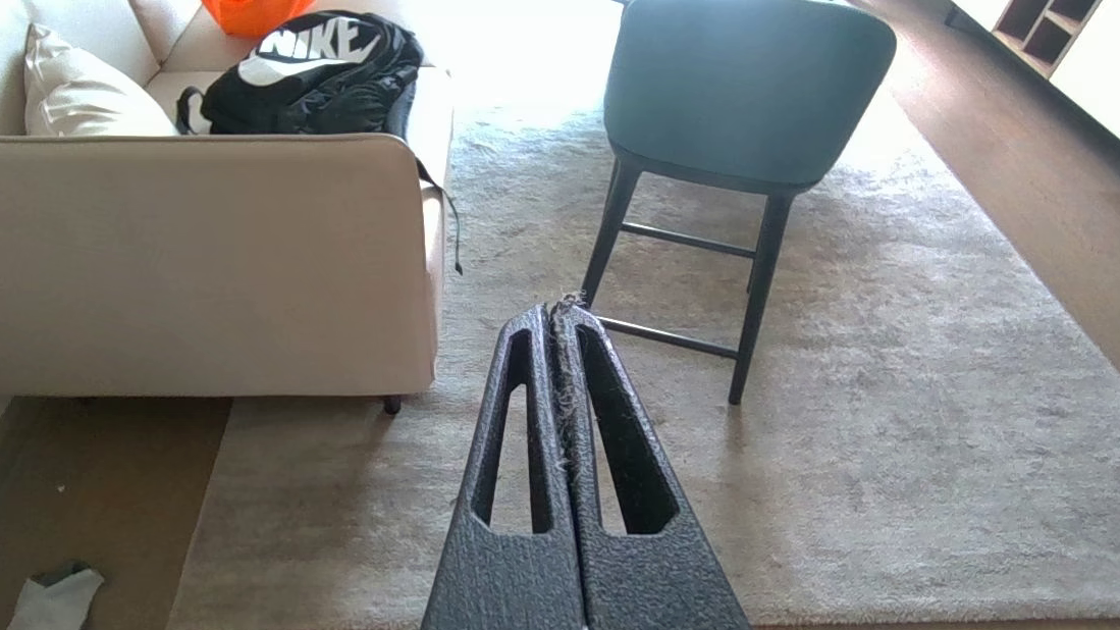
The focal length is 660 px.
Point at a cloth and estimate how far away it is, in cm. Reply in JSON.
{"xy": [54, 609], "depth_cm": 106.9}
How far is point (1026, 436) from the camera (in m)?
1.369
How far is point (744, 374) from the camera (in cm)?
134.5
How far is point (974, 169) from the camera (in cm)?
199.9
